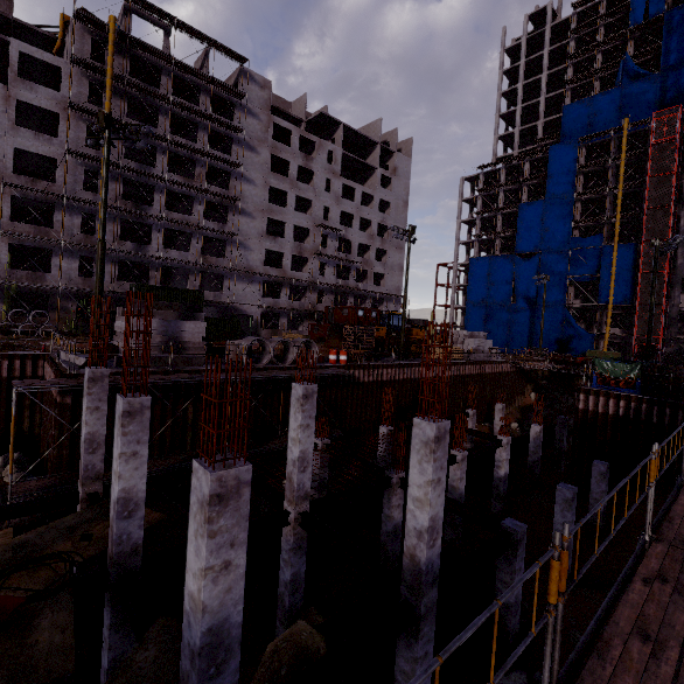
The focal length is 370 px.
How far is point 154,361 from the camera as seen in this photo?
19.2m

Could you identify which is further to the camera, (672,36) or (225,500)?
(672,36)

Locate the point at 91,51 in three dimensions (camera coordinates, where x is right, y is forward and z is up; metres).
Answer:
(-24.99, 37.05, 29.07)

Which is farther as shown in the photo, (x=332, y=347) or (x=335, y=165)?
(x=335, y=165)

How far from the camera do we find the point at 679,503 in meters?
6.82

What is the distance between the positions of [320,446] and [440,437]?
38.6 feet

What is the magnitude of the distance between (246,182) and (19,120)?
2166cm

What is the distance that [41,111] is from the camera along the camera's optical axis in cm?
3396

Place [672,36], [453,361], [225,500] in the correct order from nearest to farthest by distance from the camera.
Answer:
[225,500] → [453,361] → [672,36]

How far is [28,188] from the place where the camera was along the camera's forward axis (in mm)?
30971

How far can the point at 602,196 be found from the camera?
52.0m

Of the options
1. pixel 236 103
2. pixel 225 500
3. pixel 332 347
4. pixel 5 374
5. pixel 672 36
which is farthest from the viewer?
pixel 672 36

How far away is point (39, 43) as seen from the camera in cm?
3649

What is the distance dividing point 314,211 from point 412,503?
1924 inches

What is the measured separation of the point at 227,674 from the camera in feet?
17.5

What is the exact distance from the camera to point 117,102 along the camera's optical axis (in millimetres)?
35782

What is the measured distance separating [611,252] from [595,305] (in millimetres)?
7360

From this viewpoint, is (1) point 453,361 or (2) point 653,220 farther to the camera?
(2) point 653,220

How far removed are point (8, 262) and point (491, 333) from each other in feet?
201

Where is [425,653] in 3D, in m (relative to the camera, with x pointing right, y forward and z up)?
(1.91, 8.67, -7.06)

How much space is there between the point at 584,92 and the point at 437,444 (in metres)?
77.0

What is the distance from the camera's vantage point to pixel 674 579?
4.65 m

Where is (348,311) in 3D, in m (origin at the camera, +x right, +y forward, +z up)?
(0.92, 48.39, 4.08)
